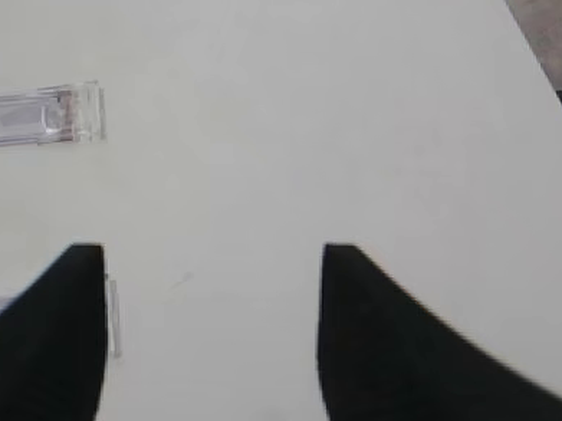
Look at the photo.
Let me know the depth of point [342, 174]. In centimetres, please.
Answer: Around 39.3 centimetres.
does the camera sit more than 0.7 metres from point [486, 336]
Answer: No.
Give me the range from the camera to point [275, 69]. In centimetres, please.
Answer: Around 42.9 centimetres.
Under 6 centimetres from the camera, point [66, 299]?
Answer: No.
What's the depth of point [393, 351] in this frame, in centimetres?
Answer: Around 8.7 centimetres.
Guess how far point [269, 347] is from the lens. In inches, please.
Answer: Around 13.3 inches.
